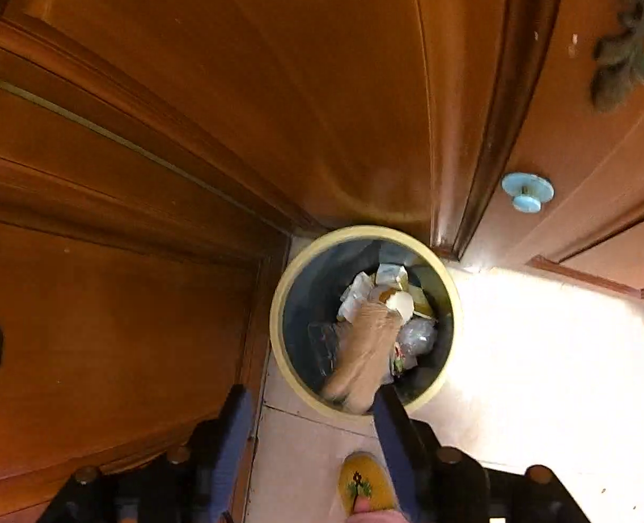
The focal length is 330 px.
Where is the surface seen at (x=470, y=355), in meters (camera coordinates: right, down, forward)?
(0.264, 0.160, 0.515)

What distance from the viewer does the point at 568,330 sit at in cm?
46.2

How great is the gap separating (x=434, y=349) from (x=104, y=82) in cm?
49.6

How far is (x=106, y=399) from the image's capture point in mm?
247

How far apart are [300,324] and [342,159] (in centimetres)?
26.8

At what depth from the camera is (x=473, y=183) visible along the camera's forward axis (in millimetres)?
209

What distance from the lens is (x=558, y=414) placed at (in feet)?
1.44

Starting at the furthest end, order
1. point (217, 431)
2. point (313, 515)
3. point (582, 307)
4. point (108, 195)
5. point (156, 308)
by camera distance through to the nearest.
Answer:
point (313, 515) → point (582, 307) → point (156, 308) → point (108, 195) → point (217, 431)

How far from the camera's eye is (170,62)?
0.450ft

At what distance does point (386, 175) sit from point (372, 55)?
13.8cm

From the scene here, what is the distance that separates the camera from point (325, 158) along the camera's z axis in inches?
9.75

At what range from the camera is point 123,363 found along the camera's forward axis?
0.28 m

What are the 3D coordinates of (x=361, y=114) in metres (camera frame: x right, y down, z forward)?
(0.023, -0.084, 0.171)

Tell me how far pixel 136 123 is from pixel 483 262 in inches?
16.19

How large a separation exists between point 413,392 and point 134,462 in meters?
0.35

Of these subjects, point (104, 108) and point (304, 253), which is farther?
point (304, 253)

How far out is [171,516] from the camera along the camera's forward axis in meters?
0.05

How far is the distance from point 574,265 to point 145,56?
501mm

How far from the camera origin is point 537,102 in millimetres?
102

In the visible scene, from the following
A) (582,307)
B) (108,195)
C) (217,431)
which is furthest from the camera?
(582,307)

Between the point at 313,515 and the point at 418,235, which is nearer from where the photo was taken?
the point at 418,235

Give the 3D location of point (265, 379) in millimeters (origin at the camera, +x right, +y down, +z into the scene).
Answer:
(-110, 228, 595)
